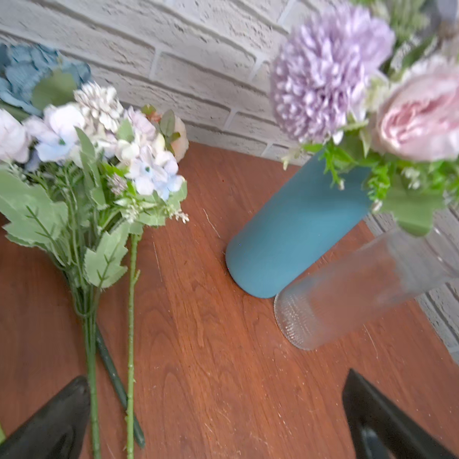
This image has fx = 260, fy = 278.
Query: Would moving the gripper rightward in the image take it from the blue vase toward the green leaf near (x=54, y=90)?
Result: no
Query: If the arm reached for the image centre instead of the blue vase, which way would it be off from the blue vase, left or right?
Result: left
Query: Measuring distance in pixels from the image's bottom edge, which of the green leaf or the blue vase is farther?
Result: the green leaf
